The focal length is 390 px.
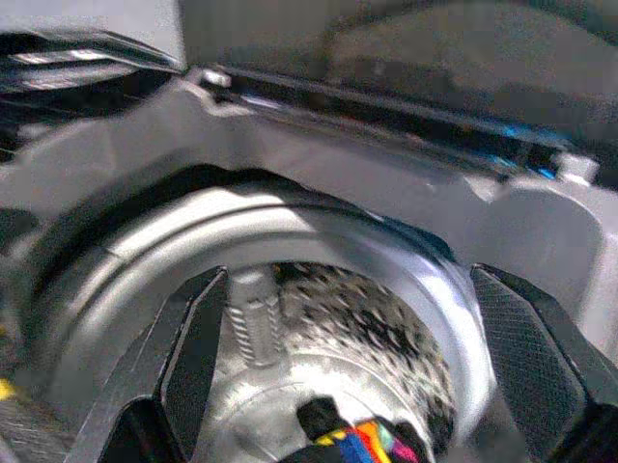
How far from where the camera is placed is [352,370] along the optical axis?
0.640 m

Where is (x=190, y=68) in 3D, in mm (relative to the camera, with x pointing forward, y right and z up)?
(442, -134, 179)

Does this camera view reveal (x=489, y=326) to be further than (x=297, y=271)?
No

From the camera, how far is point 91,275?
0.393 meters

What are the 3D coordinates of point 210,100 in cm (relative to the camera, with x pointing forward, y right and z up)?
(42.2, -10.6, 13.6)

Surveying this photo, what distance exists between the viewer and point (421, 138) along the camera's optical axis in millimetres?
313

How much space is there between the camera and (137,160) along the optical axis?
402 millimetres

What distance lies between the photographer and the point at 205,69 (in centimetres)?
42.6

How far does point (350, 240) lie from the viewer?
443mm

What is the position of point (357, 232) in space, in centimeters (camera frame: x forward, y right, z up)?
(43.8, 5.4, -0.7)

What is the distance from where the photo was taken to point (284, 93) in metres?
0.389

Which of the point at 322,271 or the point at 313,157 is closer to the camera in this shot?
the point at 313,157

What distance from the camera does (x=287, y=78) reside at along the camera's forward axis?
38.2 centimetres

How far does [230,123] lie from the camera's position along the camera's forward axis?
41.5 centimetres

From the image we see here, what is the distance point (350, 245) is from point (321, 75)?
184mm

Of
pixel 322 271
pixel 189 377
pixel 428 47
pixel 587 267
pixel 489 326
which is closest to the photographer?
pixel 189 377

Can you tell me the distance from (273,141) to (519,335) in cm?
34.0

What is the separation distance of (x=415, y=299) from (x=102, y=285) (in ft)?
1.060

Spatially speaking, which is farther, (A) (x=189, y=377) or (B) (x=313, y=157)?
(B) (x=313, y=157)

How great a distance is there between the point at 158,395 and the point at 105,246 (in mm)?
387

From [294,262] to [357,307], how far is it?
4.47 inches

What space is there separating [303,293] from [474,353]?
27.4cm

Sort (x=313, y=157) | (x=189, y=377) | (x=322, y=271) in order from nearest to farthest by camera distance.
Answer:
(x=189, y=377) < (x=313, y=157) < (x=322, y=271)
